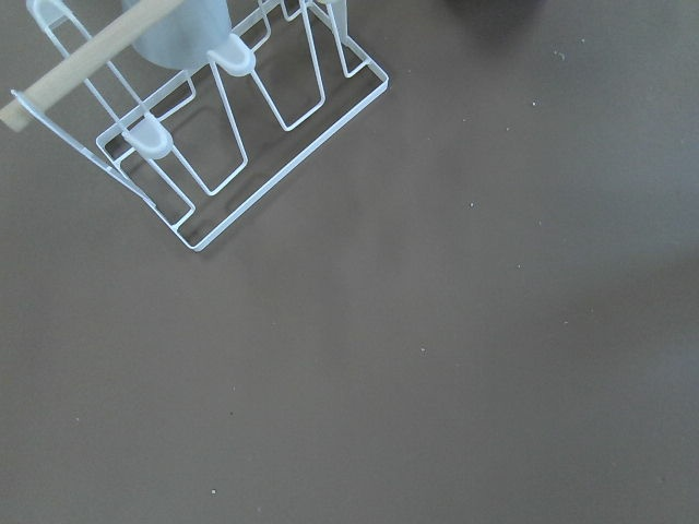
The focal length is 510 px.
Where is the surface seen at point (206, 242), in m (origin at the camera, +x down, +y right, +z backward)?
(-0.019, -0.121, -0.431)

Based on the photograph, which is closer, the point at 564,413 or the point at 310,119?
the point at 564,413

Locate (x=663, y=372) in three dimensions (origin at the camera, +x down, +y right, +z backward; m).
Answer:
(0.089, 0.259, -0.418)

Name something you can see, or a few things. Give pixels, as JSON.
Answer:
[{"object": "white wire rack", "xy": [218, 131]}]

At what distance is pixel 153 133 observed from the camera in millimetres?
279

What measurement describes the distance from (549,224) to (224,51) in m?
0.30

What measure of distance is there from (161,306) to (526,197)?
326 millimetres

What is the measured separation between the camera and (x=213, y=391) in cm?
41.4

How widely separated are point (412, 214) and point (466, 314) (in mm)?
97

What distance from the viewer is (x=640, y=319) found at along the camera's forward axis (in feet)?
1.39

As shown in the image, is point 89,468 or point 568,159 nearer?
point 89,468

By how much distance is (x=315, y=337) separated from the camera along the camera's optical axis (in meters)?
0.42

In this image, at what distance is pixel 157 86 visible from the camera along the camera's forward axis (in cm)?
45.4

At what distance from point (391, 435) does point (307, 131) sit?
10.54 inches

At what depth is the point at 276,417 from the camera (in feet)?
1.35

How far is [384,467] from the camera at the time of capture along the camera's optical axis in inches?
15.94

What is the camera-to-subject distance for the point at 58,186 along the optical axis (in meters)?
0.44
